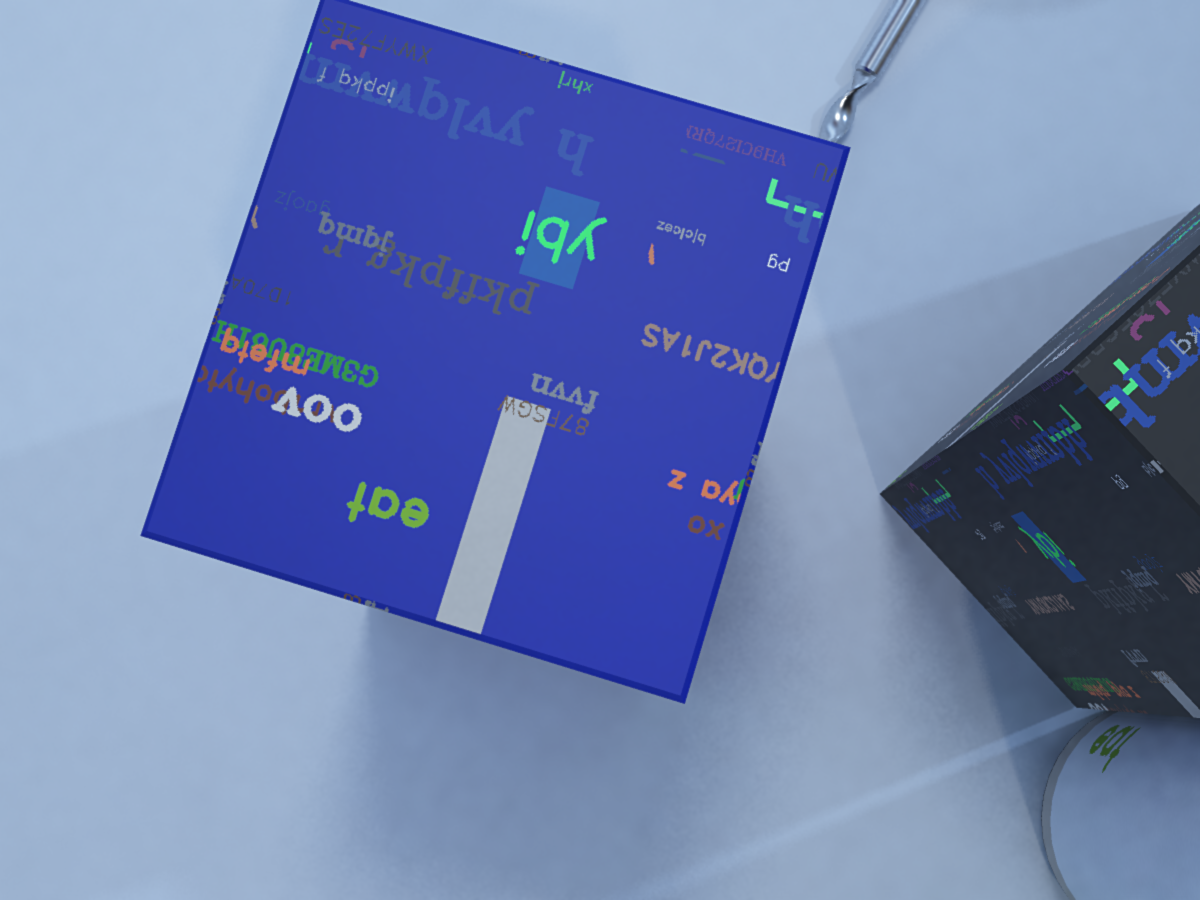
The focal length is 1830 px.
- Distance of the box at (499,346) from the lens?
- Depth: 8.5 inches.
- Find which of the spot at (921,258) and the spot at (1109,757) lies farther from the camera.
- The more distant is the spot at (921,258).
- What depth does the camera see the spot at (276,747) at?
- About 16.0 inches.
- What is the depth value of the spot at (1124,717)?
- Around 15.0 inches.
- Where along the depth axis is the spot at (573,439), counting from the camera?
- The spot at (573,439) sits about 8.4 inches away.
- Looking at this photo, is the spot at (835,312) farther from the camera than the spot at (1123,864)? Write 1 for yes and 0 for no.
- 1
